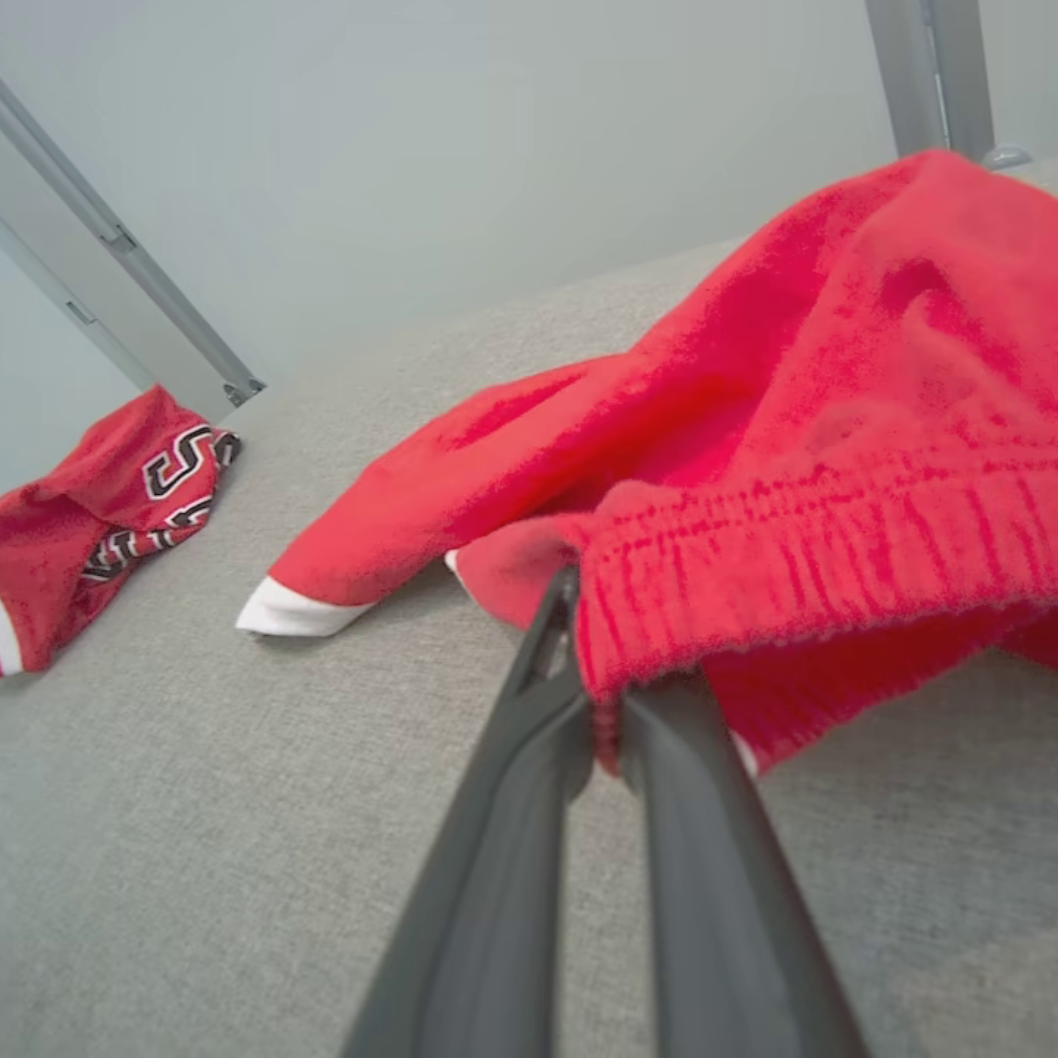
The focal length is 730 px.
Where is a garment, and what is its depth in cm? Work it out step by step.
Position in the image: (34, 567)
Endpoints: (0, 498), (101, 610)
Apparent size = sqrt((101 - 0)**2 + (610 - 498)**2) = 151 px
Physical size ~ 7.5 cm
Distance = focal length * physical size / apparent size = 730 * 7.5 / 151 = 36.3 cm
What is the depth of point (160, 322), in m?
1.035
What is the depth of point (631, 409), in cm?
19.2
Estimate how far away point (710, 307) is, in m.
0.180
